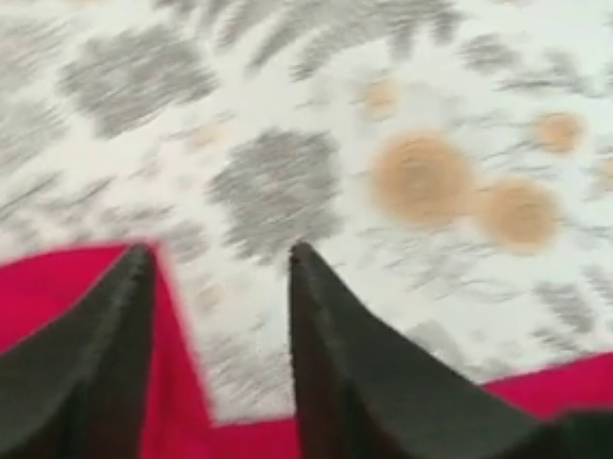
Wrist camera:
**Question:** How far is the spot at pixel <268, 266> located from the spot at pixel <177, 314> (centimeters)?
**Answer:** 4.4 centimeters

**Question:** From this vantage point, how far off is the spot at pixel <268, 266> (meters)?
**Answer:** 0.363 meters

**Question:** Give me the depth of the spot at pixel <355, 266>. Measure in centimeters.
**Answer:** 35.7 centimeters

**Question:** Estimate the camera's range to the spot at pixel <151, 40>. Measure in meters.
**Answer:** 0.392 meters

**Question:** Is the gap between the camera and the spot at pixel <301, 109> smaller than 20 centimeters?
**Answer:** Nope

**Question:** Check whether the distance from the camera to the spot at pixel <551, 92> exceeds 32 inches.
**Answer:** Nope

